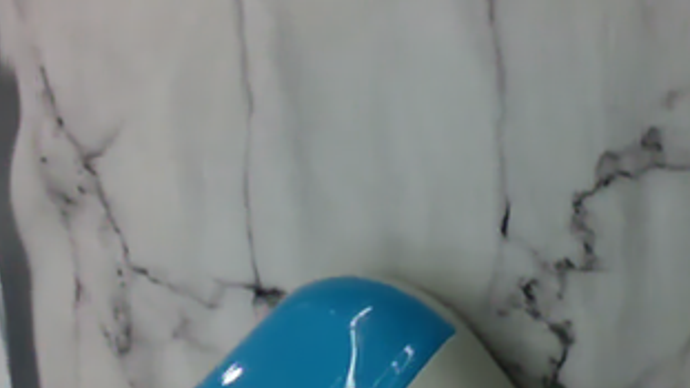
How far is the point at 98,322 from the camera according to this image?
0.382 metres

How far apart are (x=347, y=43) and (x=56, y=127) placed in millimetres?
129

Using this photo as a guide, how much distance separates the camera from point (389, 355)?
0.277 meters

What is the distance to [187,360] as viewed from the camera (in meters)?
0.360

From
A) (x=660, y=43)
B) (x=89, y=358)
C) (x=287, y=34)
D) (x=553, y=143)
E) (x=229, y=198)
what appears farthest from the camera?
(x=89, y=358)

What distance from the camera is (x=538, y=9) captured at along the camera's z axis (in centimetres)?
25.5

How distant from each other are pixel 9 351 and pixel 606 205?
0.864ft

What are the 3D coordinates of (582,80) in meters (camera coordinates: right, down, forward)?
(0.061, -0.029, 0.252)

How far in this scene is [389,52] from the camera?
28.4 cm

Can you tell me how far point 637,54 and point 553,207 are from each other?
4.7cm

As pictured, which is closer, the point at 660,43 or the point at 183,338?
the point at 660,43

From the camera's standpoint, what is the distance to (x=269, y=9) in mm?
305

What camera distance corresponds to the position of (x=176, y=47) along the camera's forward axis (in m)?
0.329

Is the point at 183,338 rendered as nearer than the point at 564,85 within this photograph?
No

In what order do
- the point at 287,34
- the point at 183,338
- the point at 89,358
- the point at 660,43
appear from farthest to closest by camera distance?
the point at 89,358, the point at 183,338, the point at 287,34, the point at 660,43

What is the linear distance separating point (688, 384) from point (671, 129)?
0.068m

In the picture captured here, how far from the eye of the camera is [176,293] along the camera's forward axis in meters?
0.356

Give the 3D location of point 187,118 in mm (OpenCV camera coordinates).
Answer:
(-51, -24, 333)

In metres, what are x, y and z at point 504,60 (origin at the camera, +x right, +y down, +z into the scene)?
(0.042, -0.035, 0.264)

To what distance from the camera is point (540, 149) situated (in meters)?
0.263

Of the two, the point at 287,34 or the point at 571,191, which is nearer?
the point at 571,191

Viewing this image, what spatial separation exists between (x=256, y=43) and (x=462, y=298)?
0.327ft
